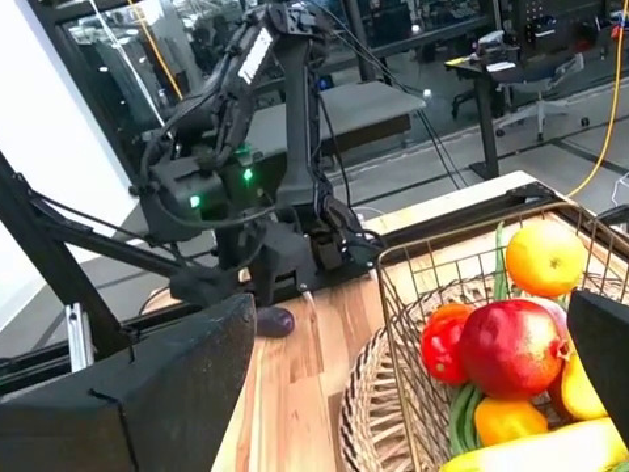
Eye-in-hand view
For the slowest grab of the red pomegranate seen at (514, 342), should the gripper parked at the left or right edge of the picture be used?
left

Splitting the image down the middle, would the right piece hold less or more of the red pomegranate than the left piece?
more

